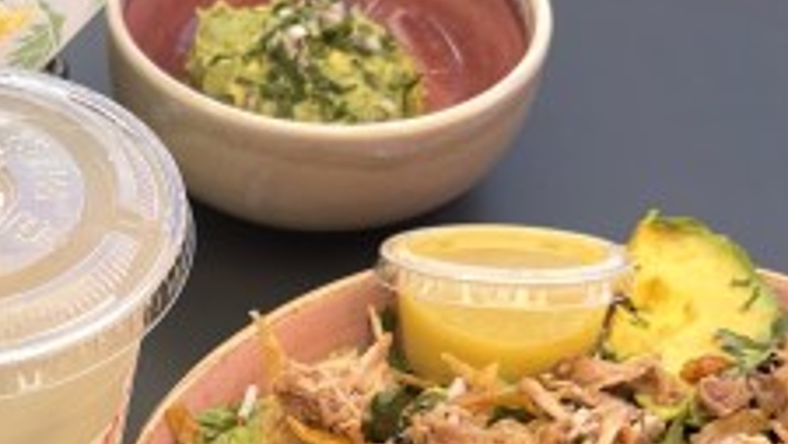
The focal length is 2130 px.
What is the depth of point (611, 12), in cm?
66.0
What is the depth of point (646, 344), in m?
0.493
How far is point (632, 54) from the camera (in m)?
0.646
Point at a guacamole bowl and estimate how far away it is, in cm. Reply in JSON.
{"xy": [355, 40], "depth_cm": 56.5}
